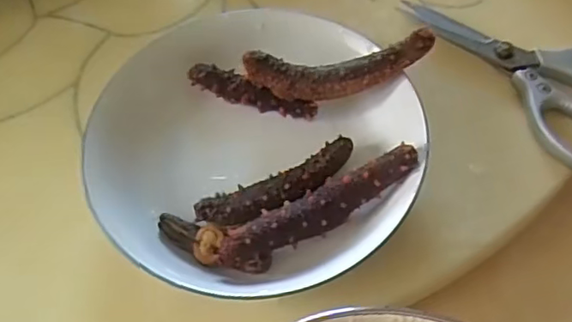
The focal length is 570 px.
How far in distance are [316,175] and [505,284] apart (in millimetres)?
139

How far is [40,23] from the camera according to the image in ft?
1.396

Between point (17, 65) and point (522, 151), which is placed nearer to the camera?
point (522, 151)

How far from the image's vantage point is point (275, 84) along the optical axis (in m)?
0.334

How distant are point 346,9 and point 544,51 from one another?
14.0 cm

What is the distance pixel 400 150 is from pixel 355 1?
0.167 m

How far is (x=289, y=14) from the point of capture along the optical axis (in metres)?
0.363

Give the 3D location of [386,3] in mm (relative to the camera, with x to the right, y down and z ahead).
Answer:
(73, -114, 413)

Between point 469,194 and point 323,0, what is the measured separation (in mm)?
184

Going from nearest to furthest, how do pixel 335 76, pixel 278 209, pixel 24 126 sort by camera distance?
pixel 278 209 → pixel 335 76 → pixel 24 126

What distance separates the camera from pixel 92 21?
16.52 inches

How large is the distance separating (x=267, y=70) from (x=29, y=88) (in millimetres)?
172

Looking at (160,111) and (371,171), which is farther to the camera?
(160,111)

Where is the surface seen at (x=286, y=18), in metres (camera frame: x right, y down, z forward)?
(0.000, -0.091, 0.363)

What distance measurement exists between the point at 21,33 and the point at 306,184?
255 mm

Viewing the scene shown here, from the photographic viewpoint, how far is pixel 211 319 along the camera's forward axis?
30.3 centimetres

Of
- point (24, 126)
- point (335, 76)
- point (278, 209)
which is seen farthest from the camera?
point (24, 126)

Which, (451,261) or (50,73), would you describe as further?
(50,73)

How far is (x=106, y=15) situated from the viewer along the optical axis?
1.378 ft

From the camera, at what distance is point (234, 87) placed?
0.347 meters

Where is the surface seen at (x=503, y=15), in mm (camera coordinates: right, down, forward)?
(156, -104, 403)

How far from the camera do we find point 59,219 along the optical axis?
1.084 ft

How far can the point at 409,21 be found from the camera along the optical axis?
0.399 meters
